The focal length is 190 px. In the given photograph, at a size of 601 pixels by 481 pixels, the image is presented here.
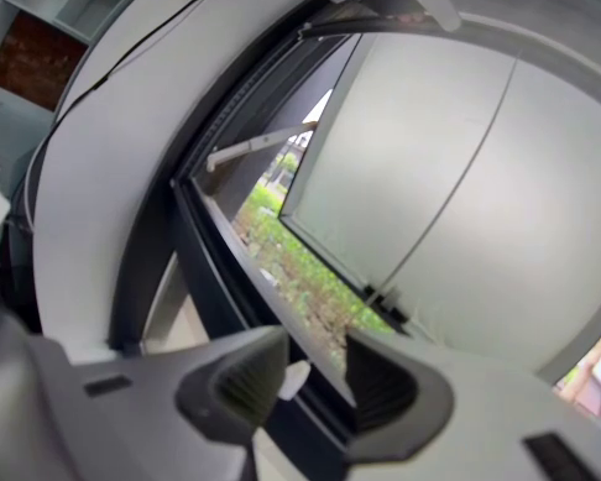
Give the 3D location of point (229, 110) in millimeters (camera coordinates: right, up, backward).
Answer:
(-142, 254, -311)

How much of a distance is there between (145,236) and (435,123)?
0.718 metres

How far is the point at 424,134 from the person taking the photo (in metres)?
0.317

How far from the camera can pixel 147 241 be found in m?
0.401

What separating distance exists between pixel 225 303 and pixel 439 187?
416mm

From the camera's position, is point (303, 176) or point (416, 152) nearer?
point (416, 152)

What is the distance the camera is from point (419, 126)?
321 millimetres

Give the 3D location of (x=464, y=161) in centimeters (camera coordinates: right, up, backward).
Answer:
(31.8, 15.5, -27.1)

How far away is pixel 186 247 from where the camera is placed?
0.257 m

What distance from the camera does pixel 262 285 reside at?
0.203m

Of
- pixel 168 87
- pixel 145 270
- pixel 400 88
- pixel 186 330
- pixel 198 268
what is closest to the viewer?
pixel 198 268

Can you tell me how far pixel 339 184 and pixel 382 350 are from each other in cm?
46.0

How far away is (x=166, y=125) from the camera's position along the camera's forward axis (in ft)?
1.020

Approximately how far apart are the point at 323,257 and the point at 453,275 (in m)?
0.300

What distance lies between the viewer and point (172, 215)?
0.321m

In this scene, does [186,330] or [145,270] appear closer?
[145,270]

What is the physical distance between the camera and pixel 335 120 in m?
0.467

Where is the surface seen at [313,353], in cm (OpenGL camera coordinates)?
(1.1, -10.1, -15.2)

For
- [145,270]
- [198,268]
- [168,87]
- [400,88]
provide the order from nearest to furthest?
[198,268], [168,87], [400,88], [145,270]

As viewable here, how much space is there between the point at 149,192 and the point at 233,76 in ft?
1.021

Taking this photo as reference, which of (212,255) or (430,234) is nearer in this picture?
(212,255)

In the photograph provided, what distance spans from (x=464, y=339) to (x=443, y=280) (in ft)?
0.458

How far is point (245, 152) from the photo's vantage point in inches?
15.94
